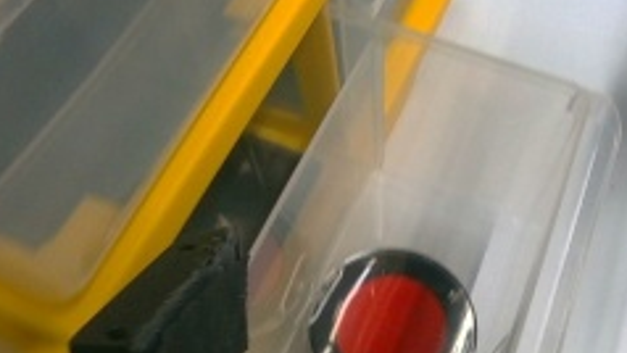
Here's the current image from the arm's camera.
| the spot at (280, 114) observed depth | 249 mm |
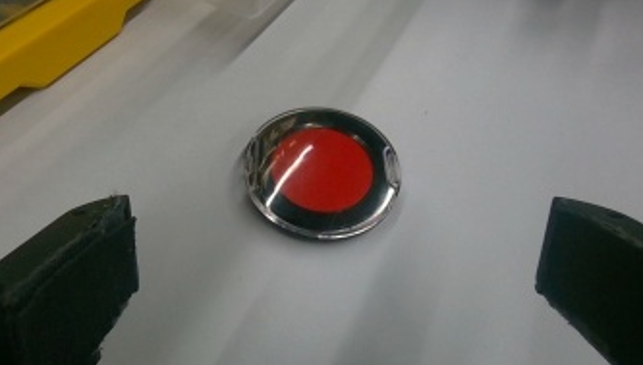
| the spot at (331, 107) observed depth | 198 mm |
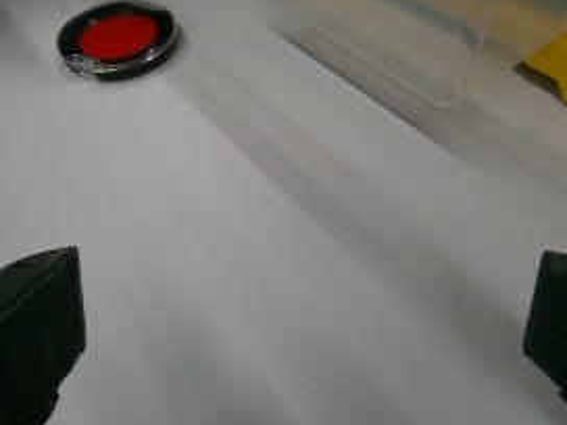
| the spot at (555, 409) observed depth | 131 mm |
